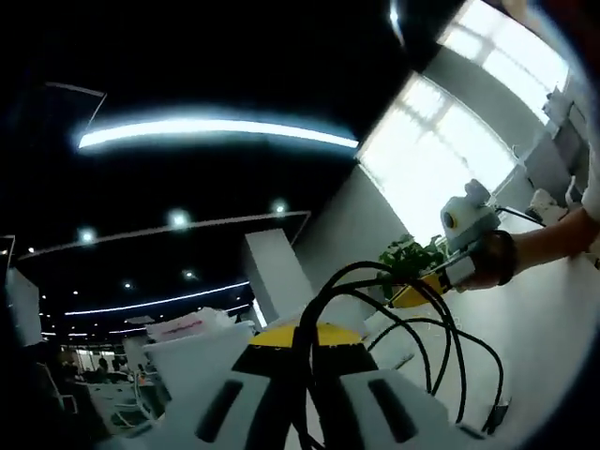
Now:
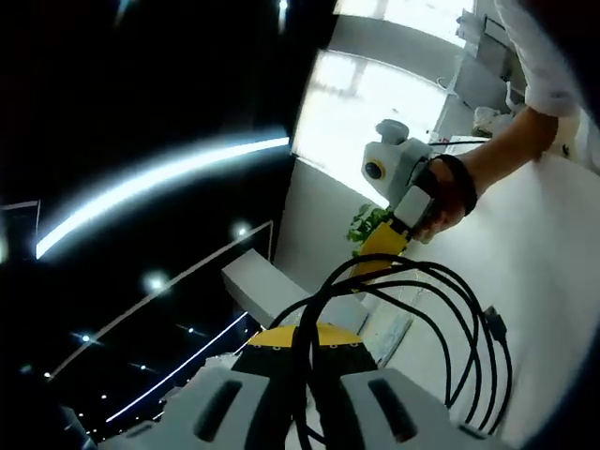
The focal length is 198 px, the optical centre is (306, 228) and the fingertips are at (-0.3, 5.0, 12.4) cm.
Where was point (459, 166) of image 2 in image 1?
[510, 244]
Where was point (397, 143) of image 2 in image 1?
[478, 207]
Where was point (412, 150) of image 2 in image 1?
[488, 219]
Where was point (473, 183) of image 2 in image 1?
[515, 262]
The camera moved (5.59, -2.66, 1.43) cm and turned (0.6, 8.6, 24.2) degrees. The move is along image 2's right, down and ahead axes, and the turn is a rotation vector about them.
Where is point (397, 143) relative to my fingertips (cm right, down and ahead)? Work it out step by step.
Match in image 1: (478, 207)
Lens distortion: too large to triangulate
Estimated depth ≈ 19.3 cm
Right of the camera ≈ 10.3 cm
Down from the camera ≈ -9.6 cm
Offset = (right, down, depth) − fingertips = (10.3, -9.6, 19.3) − (-0.3, 5.0, 12.4) = (10.6, -14.6, 6.9) cm
Would closing now pinch that exact spot? no
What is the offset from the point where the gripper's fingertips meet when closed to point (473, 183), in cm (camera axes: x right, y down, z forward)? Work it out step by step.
Match in image 1: (515, 262)
Lens distortion: too large to triangulate
Estimated depth ≈ 15.8 cm
Right of the camera ≈ 18.7 cm
Down from the camera ≈ -5.0 cm
Offset = (right, down, depth) − fingertips = (18.7, -5.0, 15.8) − (-0.3, 5.0, 12.4) = (19.0, -10.0, 3.4) cm
Would closing now pinch that exact spot? no
